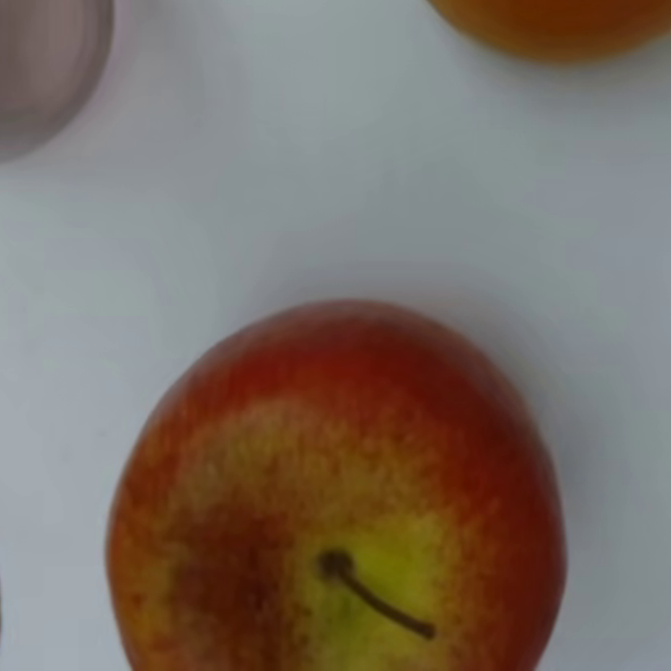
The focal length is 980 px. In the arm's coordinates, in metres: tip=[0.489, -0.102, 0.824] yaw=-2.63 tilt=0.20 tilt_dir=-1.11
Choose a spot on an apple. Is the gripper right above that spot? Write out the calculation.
Apple: at (336, 500)
Spot straight below the gripper: (383, 458)
Offset right in the image ≈ -0.007 m
Offset up in the image ≈ -0.006 m
Image right, in the arm's axes = (cos(yaw), sin(yaw)) = (cos(-2.63), sin(-2.63)) = (-0.872, -0.490)
Image up, in the arm's axes = (-sin(yaw), cos(yaw)) = (0.490, -0.872)
Move = offset right × image right + offset up × image up = -0.007 × (-0.872, -0.490) + (-0.006) × (0.490, -0.872) = (0.003, 0.009) m
Target = tip + move = (0.489, -0.102) + (0.003, 0.009) = (0.492, -0.093) m
Length of the move = √(0.003² + 0.009²) = 0.009 m
Lined up (within 0.02 m)? 0.009 < 0.02, so yes
